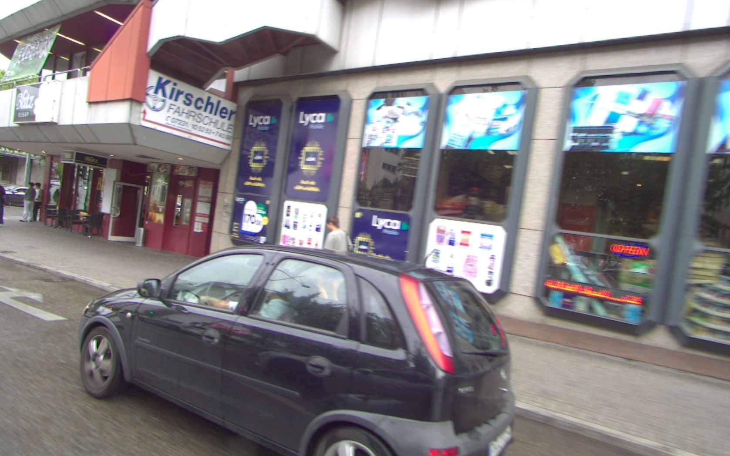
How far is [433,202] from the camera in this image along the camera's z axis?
8280mm

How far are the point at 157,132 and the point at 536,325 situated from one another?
9.19 meters

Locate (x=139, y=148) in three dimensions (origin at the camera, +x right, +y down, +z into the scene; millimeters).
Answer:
(-5741, -1942, 10995)

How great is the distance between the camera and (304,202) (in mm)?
10211

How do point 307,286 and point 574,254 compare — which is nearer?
point 307,286

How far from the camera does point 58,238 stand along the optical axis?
1462cm

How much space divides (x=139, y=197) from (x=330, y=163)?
9.99 m

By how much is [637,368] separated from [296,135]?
323 inches

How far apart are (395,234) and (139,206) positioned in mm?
11804

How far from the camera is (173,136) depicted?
419 inches

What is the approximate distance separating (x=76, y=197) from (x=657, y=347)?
2028 cm

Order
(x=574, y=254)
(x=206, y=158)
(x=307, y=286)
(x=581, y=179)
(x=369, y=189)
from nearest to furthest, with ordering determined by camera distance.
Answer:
(x=307, y=286) < (x=574, y=254) < (x=581, y=179) < (x=369, y=189) < (x=206, y=158)

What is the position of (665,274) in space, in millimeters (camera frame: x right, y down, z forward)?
(4320, 648, 6154)

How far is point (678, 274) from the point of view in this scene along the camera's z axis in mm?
6086

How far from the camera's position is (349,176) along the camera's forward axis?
9696mm

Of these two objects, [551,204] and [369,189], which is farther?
[369,189]

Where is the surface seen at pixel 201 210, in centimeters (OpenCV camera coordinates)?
(-533, -54, 1402)

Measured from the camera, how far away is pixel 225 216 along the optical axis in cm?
1212

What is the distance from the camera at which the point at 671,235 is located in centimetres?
615

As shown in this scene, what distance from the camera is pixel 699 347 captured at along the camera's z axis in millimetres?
5897

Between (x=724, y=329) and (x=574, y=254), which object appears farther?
(x=574, y=254)

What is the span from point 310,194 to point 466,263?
162 inches

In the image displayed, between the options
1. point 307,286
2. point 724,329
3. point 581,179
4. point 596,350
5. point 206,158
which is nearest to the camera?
point 307,286
